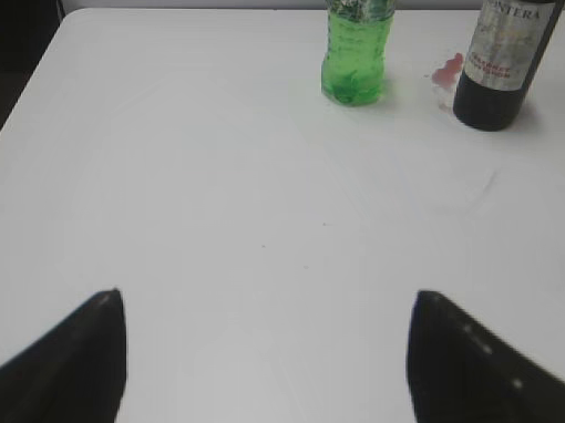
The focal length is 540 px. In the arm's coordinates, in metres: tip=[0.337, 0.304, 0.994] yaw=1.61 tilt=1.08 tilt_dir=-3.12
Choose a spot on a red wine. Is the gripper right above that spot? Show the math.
Red wine: at (512, 35)
Going straight down, the gripper lands: below the image
Offset right in the image ≈ 0.198 m
Offset up in the image ≈ 0.316 m
Image right, in the arm's axes = (cos(yaw), sin(yaw)) = (cos(1.61), sin(1.61)) = (-0.039, 0.999)
Image up, in the arm's axes = (-sin(yaw), cos(yaw)) = (-0.999, -0.039)
Move = offset right · image right + offset up · image up = 0.198 · (-0.039, 0.999) + 0.316 · (-0.999, -0.039) = (-0.323, 0.185) m
Target = tip + move = (0.337, 0.304) + (-0.323, 0.185) = (0.014, 0.489) m
Length of the move = √((-0.323)² + 0.185²) = 0.372 m
Lined up (within 0.02 m)? 0.372 ≥ 0.02, so no
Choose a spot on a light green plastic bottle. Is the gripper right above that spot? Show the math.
Light green plastic bottle: at (362, 20)
Going straight down, the gripper lands: below the image
Offset right in the image ≈ 0.089 m
Offset up in the image ≈ 0.351 m
Image right, in the arm's axes = (cos(yaw), sin(yaw)) = (cos(1.61), sin(1.61)) = (-0.039, 0.999)
Image up, in the arm's axes = (-sin(yaw), cos(yaw)) = (-0.999, -0.039)
Move = offset right · image right + offset up · image up = 0.089 · (-0.039, 0.999) + 0.351 · (-0.999, -0.039) = (-0.354, 0.075) m
Target = tip + move = (0.337, 0.304) + (-0.354, 0.075) = (-0.017, 0.379) m
Length of the move = √((-0.354)² + 0.075²) = 0.362 m
Lined up (within 0.02 m)? 0.362 ≥ 0.02, so no
